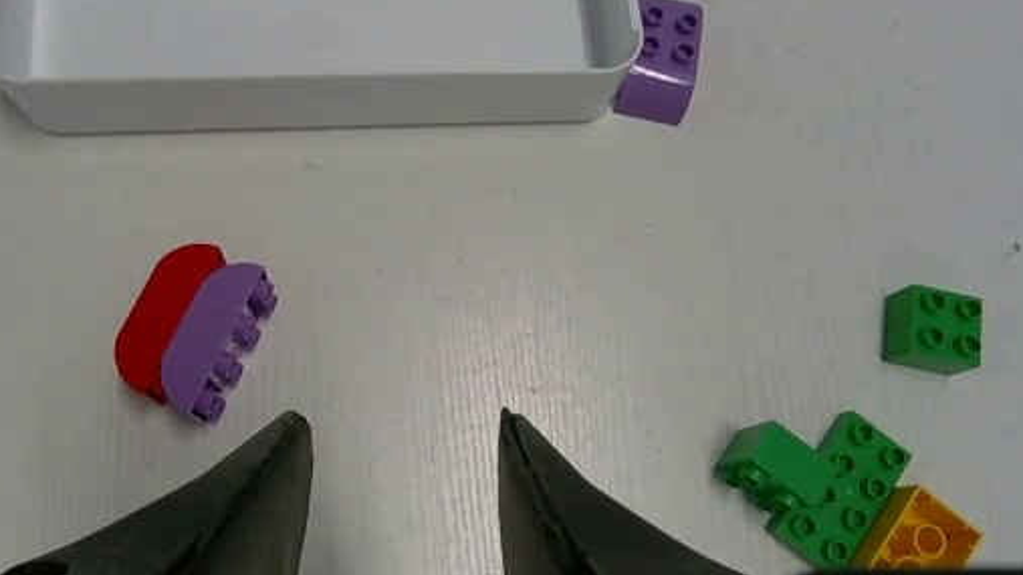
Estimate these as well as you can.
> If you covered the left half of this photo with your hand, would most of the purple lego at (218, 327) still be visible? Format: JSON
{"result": "no"}
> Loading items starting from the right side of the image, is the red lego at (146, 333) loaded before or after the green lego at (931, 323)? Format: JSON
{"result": "after"}
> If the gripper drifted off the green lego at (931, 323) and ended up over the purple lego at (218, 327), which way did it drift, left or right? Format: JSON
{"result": "left"}
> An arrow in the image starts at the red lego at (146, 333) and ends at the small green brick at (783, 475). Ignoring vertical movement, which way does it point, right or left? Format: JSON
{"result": "right"}
